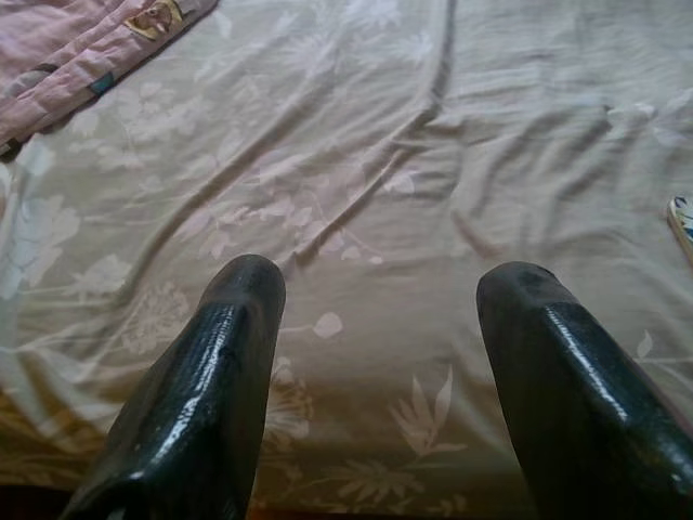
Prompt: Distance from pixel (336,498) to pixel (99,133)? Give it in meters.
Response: 0.458 meters.

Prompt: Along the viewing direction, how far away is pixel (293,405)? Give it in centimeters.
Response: 32.1 centimeters.

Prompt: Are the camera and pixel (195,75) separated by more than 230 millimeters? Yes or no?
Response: Yes.

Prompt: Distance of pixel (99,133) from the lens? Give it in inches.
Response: 19.1 inches.

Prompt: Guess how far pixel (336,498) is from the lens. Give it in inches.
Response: 15.5 inches.

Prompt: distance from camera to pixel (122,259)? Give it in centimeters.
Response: 39.1 centimeters.

